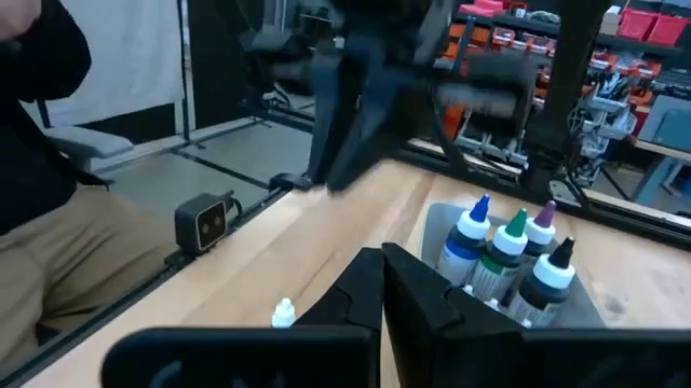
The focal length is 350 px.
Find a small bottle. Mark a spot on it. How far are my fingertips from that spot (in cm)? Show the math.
Where the fingertips would meet: pixel (381, 255), depth: about 10.9 cm
Small bottle: pixel (464, 246), depth: about 33.1 cm
Forward = object depth - fingertip depth = 33.1 - 10.9 = 22.2 cm
Right of the fingertips: about 10.1 cm
Down from the fingertips: about 2.9 cm
Total distance = sqrt(forward^2 + right^2 + down^2) = sqrt(22.2^2 + 10.1^2 + 2.9^2) = 24.6 cm
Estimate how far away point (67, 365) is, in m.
0.24
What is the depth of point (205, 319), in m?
0.29
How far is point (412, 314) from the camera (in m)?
0.07
